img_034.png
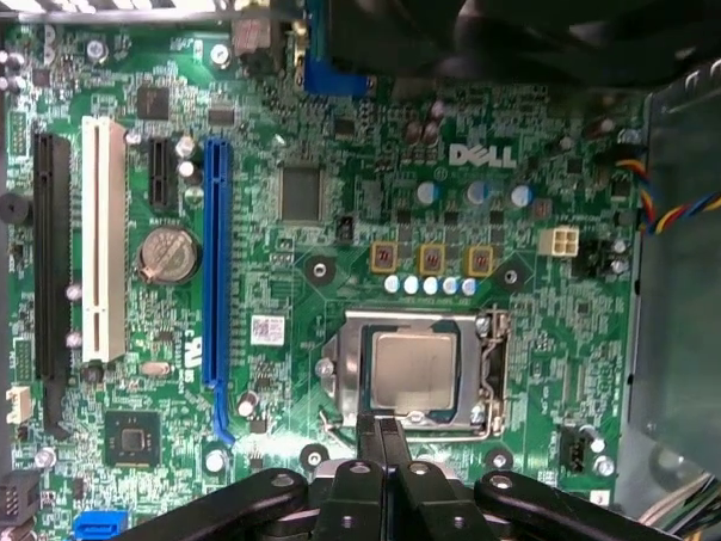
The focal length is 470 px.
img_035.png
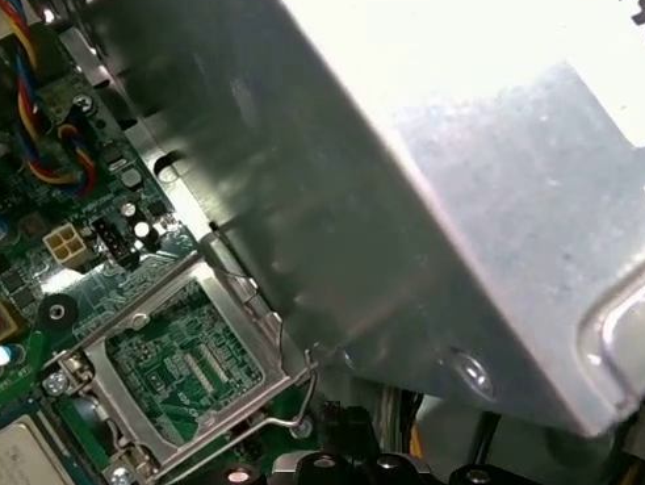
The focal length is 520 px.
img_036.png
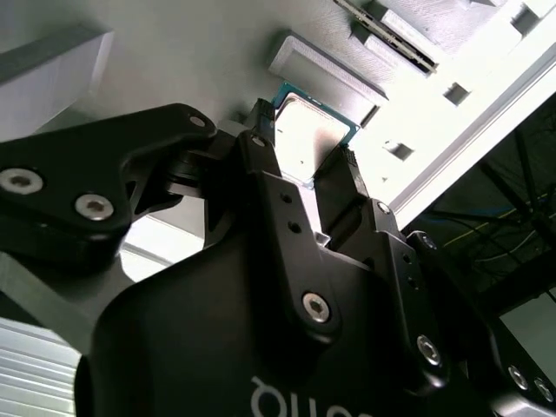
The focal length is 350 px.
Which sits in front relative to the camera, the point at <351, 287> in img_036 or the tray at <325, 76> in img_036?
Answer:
point at <351, 287> in img_036
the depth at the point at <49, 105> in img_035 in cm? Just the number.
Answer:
17.7
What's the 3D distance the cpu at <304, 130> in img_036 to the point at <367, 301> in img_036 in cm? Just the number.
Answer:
8.7
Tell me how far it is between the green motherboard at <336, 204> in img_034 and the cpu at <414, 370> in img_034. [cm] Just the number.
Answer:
7.1
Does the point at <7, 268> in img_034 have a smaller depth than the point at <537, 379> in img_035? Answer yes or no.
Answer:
no
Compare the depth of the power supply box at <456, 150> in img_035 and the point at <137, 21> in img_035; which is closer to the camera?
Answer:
power supply box at <456, 150> in img_035
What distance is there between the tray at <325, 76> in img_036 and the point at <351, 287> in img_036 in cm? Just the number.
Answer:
10.5
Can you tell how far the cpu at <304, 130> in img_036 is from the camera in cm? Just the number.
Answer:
15.1
